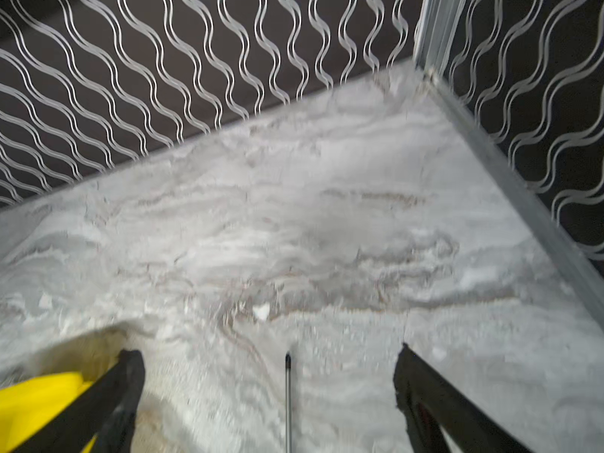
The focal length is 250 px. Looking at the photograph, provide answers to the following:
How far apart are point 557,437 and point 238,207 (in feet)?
1.200

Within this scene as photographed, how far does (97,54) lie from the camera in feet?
1.085

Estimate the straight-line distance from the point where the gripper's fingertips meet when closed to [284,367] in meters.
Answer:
0.196

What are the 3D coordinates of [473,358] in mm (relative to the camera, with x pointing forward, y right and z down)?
(248, 150, 110)

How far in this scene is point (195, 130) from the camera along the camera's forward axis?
0.460 m

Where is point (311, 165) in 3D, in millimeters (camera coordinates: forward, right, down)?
(373, 11, -84)

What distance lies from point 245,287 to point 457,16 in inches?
18.03

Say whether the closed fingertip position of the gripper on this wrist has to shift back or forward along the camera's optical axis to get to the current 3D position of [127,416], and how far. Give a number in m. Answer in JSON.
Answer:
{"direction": "back", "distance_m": 0.017}

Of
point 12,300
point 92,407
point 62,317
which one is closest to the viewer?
point 92,407

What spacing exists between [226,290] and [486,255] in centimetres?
28.7

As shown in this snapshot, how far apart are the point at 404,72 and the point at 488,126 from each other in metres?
0.141

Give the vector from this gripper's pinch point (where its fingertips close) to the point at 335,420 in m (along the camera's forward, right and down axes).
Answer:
(0.149, 0.041, 0.119)

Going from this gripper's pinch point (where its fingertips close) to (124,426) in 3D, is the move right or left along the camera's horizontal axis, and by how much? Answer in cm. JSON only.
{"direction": "left", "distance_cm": 4.4}

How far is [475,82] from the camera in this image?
389mm

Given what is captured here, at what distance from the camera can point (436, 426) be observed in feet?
0.290

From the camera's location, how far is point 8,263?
40.4cm

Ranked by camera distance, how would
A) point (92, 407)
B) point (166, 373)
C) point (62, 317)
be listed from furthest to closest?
point (62, 317) > point (166, 373) > point (92, 407)

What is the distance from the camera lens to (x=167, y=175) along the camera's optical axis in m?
0.423

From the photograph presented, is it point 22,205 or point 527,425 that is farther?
point 22,205

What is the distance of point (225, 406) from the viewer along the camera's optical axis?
26.1 cm

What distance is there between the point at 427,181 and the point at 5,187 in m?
0.803

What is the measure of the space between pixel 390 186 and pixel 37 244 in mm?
602

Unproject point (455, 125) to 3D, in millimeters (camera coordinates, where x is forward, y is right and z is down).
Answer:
(356, 199, -125)

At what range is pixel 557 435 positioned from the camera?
221 mm

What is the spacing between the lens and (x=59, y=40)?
307 mm

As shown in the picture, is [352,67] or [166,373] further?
[352,67]

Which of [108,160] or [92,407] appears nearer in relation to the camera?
[92,407]
